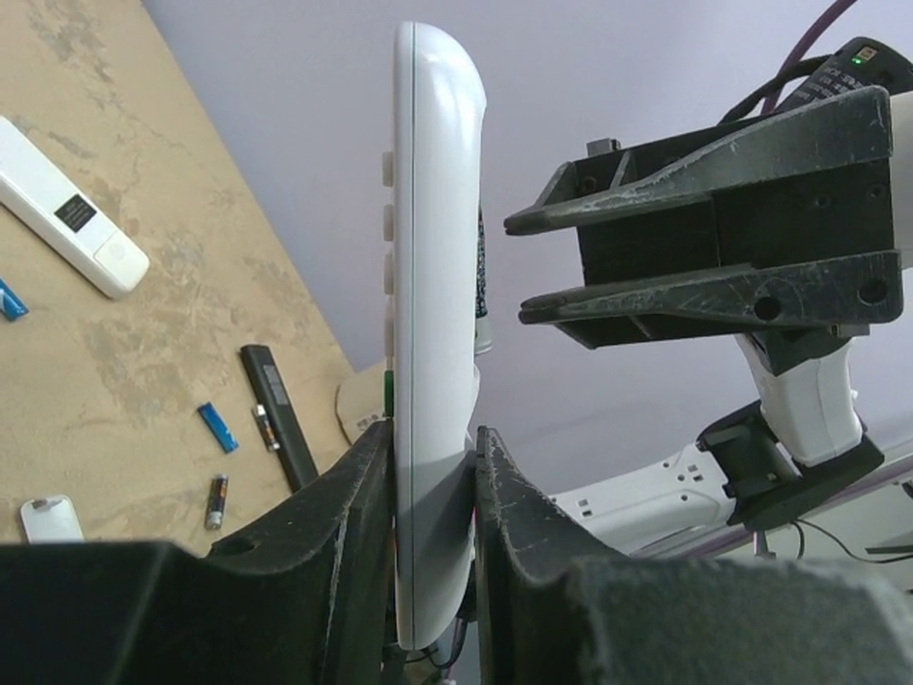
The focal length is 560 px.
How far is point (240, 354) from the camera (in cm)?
52.1
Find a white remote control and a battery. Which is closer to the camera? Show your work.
White remote control: pixel (39, 193), depth ≈ 36.2 cm
Battery: pixel (220, 484), depth ≈ 40.5 cm
Depths: 36.2 < 40.5
Closer: white remote control
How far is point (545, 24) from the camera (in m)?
0.693
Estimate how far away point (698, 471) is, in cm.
49.7
